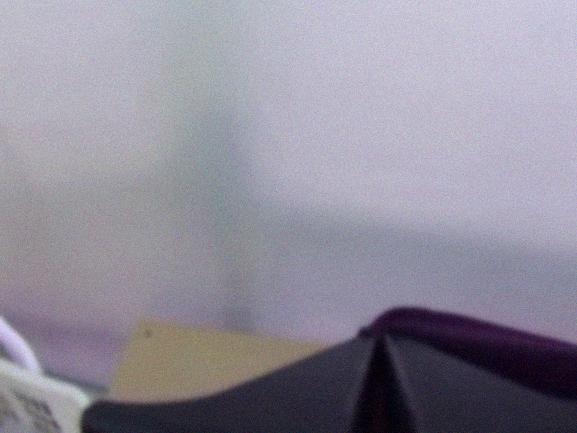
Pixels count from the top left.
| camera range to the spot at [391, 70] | 419 mm |
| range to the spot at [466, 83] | 415 mm |
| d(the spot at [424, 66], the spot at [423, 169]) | 127 mm |
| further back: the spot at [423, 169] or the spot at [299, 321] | the spot at [299, 321] |
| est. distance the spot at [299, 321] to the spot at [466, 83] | 416 mm |
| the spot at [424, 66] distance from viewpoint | 412 mm |
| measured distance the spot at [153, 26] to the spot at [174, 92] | 79 mm |
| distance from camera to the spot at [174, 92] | 457 mm |
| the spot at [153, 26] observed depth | 412 mm |
